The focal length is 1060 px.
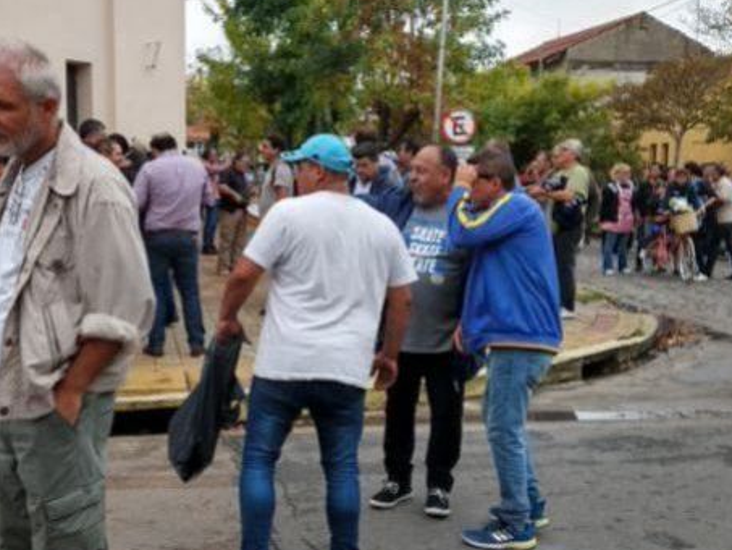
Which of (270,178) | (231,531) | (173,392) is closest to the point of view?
(231,531)

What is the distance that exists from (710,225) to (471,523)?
520 inches

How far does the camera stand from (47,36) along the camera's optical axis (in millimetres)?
12320

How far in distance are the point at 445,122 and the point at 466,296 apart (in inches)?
517

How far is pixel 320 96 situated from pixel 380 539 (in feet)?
53.3

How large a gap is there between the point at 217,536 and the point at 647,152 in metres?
44.5

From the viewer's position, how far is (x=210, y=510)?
5.28 meters

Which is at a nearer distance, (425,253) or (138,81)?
(425,253)

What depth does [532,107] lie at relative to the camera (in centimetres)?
3492

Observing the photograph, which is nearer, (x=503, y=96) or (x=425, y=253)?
(x=425, y=253)

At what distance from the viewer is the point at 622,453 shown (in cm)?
656

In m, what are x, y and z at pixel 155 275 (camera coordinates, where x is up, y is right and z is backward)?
(-0.01, -1.70, -8.46)

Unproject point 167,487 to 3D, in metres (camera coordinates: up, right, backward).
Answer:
(-1.14, -1.07, -5.64)

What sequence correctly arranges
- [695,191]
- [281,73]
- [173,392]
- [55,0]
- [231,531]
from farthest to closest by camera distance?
1. [281,73]
2. [695,191]
3. [55,0]
4. [173,392]
5. [231,531]

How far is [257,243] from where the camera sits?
4037mm

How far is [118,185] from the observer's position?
9.41ft

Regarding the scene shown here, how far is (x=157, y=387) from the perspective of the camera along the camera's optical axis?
292 inches

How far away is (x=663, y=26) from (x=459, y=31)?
4242 cm

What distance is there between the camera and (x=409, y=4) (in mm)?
17948

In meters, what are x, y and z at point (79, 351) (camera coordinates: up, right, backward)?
(-0.20, -0.75, -2.74)

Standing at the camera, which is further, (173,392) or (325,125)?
(325,125)

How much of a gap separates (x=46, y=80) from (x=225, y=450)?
3.91 metres

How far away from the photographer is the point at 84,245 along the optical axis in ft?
9.07
